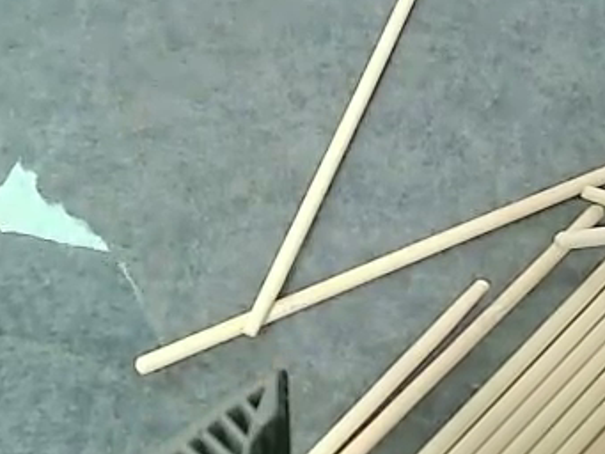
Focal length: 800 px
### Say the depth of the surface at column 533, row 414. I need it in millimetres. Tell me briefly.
I'd estimate 218 mm.

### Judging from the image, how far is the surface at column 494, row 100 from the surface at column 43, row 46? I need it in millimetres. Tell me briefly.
That's roughly 131 mm.

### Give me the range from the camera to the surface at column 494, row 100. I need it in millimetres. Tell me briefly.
The camera is 241 mm from the surface at column 494, row 100.

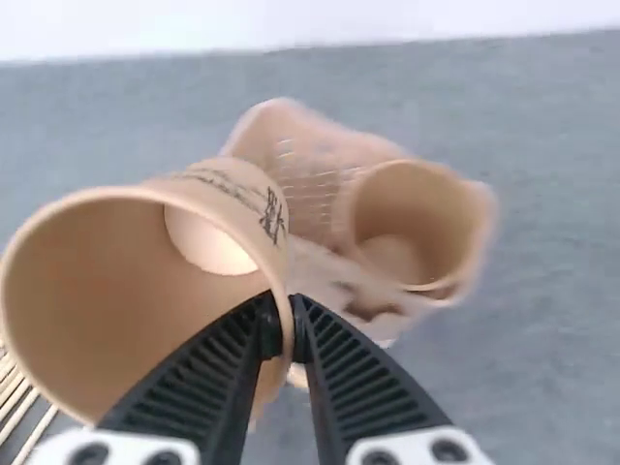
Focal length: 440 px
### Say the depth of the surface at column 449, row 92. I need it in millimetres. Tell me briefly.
I'd estimate 460 mm.

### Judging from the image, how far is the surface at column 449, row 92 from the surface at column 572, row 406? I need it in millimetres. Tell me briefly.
That's roughly 308 mm.

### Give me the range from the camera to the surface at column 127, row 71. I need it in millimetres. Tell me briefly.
The camera is 462 mm from the surface at column 127, row 71.

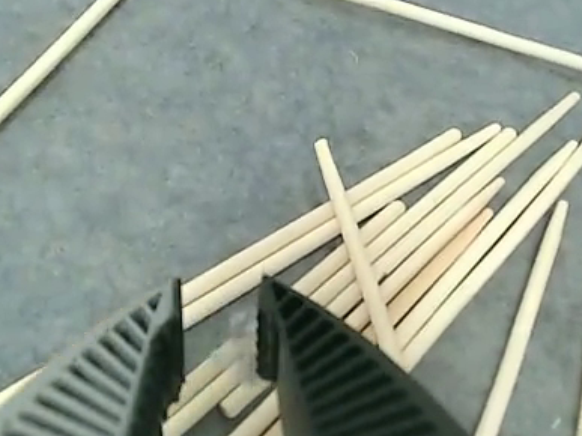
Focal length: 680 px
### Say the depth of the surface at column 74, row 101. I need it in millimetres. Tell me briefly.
I'd estimate 181 mm.

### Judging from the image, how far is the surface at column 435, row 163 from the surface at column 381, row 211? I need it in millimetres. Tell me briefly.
That's roughly 26 mm.

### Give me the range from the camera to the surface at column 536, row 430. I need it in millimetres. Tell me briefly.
The camera is 205 mm from the surface at column 536, row 430.

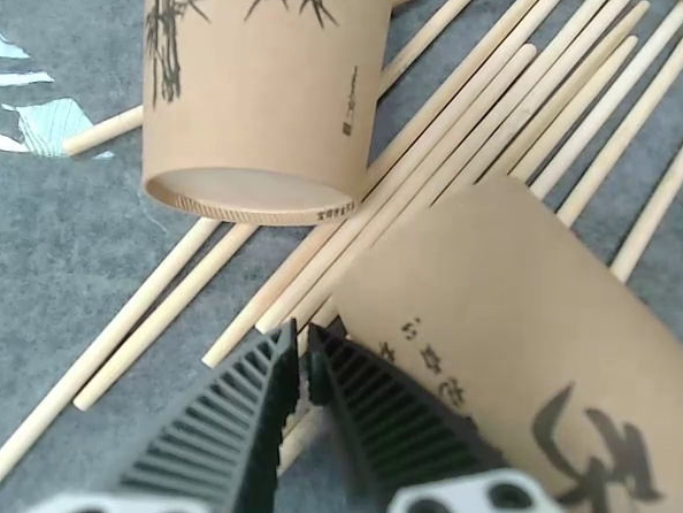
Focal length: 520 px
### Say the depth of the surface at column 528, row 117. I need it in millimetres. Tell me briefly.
I'd estimate 148 mm.

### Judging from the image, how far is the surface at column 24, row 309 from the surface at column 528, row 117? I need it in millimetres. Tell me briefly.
That's roughly 146 mm.

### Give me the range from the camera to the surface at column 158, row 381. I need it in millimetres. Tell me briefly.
The camera is 136 mm from the surface at column 158, row 381.

